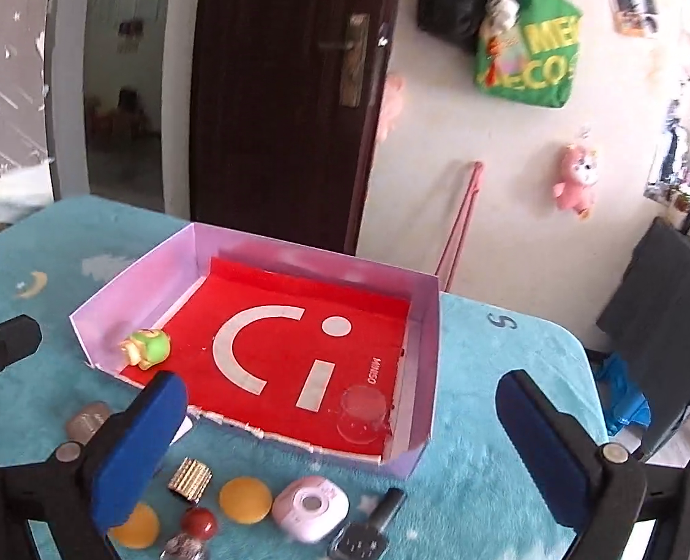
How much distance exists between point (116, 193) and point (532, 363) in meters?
2.889

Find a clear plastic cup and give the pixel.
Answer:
[361,412]

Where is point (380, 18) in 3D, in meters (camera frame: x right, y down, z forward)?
(0.092, -0.656, 0.774)

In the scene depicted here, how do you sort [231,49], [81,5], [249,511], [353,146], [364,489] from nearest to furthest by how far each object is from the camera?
[249,511], [364,489], [353,146], [231,49], [81,5]

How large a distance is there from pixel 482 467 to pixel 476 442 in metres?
0.028

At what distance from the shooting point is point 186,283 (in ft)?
1.449

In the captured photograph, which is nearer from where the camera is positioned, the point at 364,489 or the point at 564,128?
the point at 364,489

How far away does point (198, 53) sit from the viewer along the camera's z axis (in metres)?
1.152

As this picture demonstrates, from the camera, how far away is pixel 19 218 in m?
0.594

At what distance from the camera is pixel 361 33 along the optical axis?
0.816 meters

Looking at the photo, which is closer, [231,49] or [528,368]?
[528,368]

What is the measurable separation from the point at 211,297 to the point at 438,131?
1032mm

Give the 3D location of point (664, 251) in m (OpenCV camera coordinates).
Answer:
(1.127, -0.085, 0.965)

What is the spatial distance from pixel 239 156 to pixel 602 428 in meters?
1.278

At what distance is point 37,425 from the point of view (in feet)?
0.763

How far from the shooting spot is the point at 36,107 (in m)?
0.549

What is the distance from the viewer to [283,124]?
3.529ft

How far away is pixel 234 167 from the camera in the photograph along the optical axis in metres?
1.279
